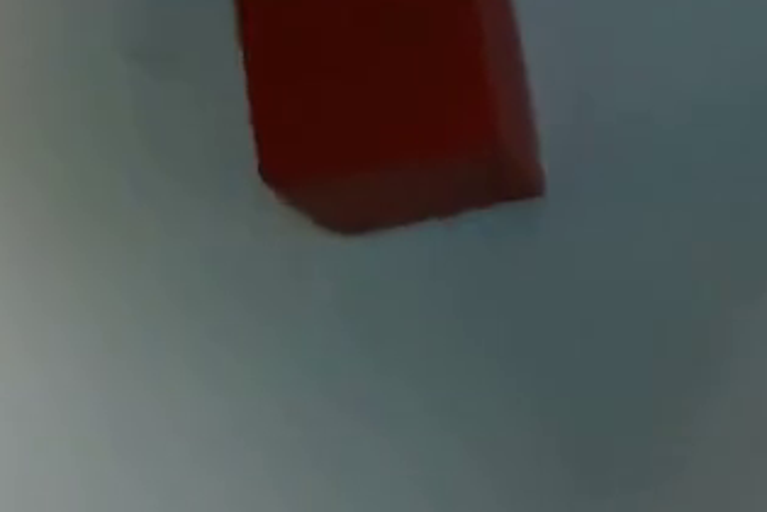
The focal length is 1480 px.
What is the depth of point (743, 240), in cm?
31.0
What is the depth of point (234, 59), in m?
0.36
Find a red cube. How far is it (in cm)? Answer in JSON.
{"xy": [385, 67], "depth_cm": 29.2}
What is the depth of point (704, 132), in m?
0.32
